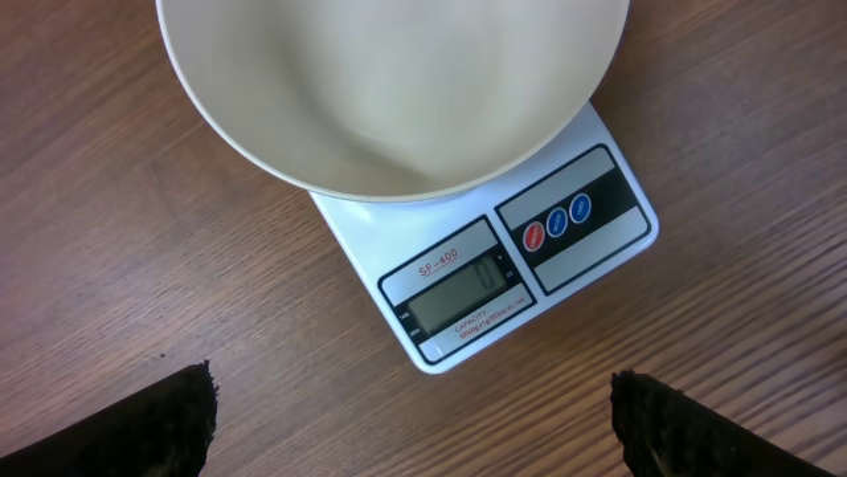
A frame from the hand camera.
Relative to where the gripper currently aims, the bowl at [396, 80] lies 1.3 centimetres left and 5.0 centimetres up.
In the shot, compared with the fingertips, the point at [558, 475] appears lower.
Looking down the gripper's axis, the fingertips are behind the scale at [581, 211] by 14.0 centimetres.
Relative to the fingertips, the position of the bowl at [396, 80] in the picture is higher.
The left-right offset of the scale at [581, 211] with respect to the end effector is 8.4 centimetres right.
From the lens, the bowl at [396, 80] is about 21.1 centimetres away.
